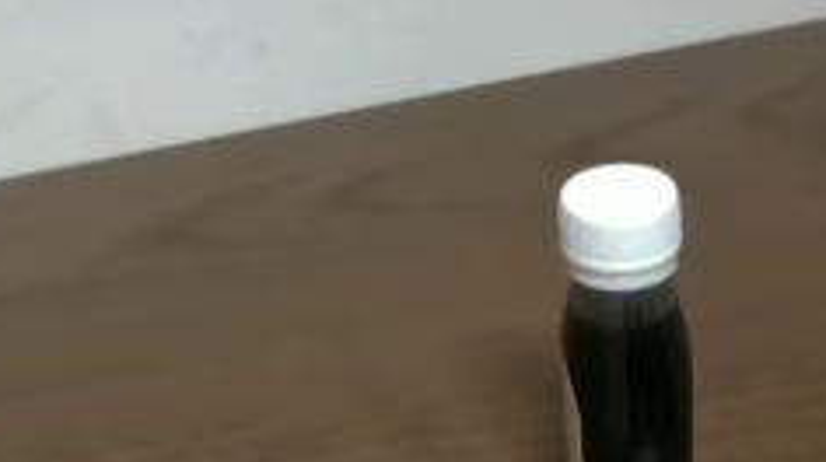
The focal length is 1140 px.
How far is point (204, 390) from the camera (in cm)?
42.6
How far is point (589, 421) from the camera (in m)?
0.300
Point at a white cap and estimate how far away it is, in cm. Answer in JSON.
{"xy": [621, 194], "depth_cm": 27.9}
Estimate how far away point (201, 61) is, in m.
0.598
